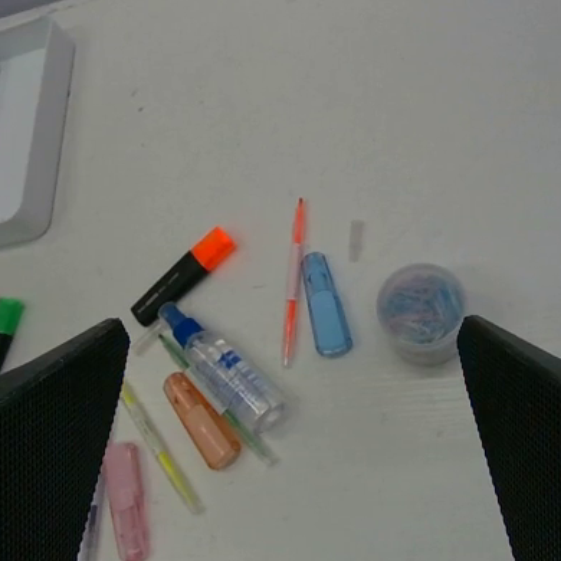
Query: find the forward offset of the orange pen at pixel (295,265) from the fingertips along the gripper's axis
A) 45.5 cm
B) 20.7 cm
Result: B)
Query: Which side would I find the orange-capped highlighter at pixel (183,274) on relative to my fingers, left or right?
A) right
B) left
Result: B)
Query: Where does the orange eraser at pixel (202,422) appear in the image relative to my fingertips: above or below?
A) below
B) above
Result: A)
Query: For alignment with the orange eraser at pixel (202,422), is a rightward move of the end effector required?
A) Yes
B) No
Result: B)
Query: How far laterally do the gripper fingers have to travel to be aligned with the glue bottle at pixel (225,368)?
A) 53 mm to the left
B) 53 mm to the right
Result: A)
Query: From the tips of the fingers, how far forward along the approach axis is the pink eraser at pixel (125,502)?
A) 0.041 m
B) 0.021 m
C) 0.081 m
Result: A)
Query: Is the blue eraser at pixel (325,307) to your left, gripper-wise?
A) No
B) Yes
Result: A)
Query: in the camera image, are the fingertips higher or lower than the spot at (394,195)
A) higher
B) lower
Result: B)
